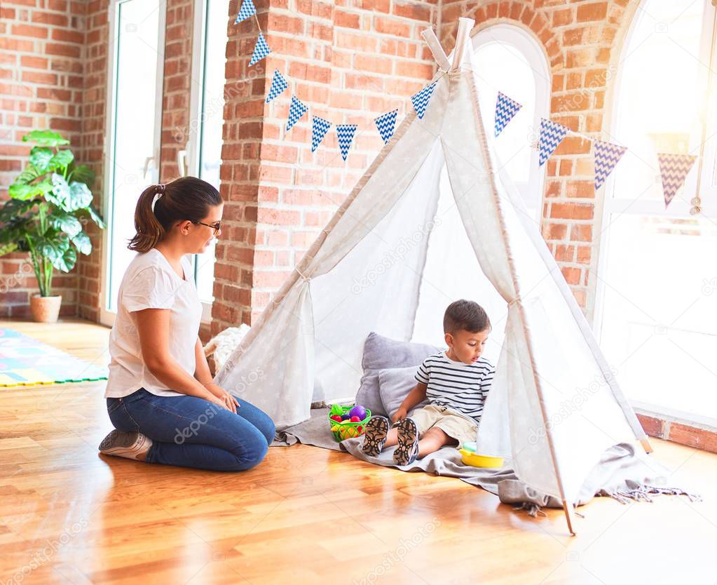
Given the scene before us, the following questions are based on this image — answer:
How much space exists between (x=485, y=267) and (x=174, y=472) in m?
1.20

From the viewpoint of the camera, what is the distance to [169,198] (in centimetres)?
274

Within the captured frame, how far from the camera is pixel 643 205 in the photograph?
357cm

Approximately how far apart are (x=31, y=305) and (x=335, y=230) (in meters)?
3.28

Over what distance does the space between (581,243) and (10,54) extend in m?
3.97

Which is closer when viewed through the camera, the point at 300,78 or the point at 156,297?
the point at 156,297

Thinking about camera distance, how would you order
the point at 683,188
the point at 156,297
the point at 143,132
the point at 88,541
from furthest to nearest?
the point at 143,132 > the point at 683,188 > the point at 156,297 > the point at 88,541

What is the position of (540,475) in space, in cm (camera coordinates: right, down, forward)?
(54, 54, 253)

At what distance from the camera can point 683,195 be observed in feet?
11.2

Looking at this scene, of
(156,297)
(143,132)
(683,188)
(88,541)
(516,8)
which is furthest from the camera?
(143,132)

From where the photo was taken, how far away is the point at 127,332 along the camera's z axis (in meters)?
2.77

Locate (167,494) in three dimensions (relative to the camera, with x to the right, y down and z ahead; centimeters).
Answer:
(-57, 60, 253)

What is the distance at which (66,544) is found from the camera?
2.11 m

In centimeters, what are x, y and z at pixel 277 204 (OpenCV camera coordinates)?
(-38, -41, 399)

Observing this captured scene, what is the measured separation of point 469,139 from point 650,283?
123 centimetres

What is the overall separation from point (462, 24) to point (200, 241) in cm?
114

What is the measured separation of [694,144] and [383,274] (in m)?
1.35

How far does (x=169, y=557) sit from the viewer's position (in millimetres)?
2066

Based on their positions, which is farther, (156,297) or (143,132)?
(143,132)

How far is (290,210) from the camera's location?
4.04 metres

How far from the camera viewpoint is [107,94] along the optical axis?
5.69 metres

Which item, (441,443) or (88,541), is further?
(441,443)

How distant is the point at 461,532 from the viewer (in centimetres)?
236
